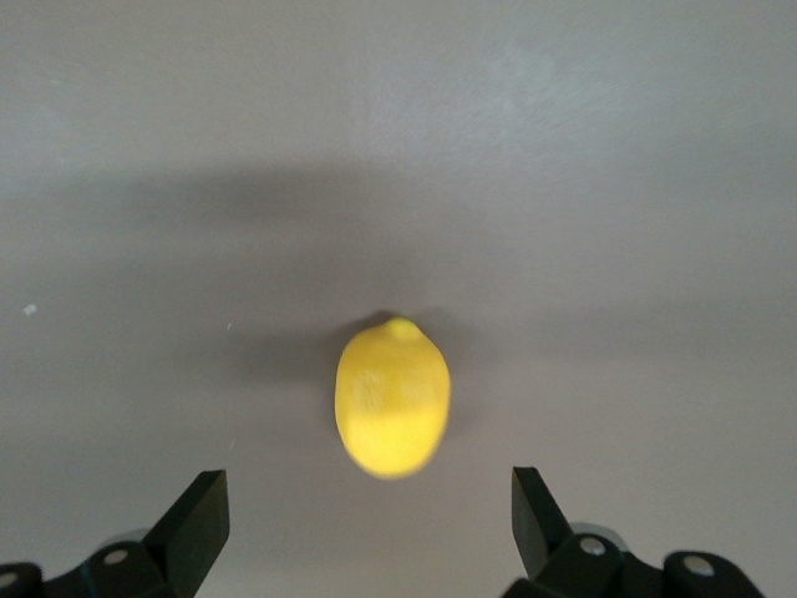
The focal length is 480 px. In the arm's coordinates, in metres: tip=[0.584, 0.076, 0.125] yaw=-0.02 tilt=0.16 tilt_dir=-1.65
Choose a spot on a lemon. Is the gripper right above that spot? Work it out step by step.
Lemon: pixel (394, 380)
Going straight down, the gripper lands at: (379, 375)
Offset right in the picture ≈ 0.008 m
Offset up in the picture ≈ -0.003 m
Picture right, in the arm's axes = (cos(yaw), sin(yaw)) = (cos(-0.02), sin(-0.02)) = (1.000, -0.020)
Picture up, in the arm's axes = (-sin(yaw), cos(yaw)) = (0.020, 1.000)
Move = offset right · picture right + offset up · picture up = 0.008 · (1.000, -0.020) + (-0.003) · (0.020, 1.000) = (0.008, -0.003) m
Goal = tip + move = (0.584, 0.076) + (0.008, -0.003) = (0.592, 0.073) m
Length of the move = √(0.008² + (-0.003)²) = 0.009 m
Lined up (within 0.02 m)? 0.009 < 0.02, so yes
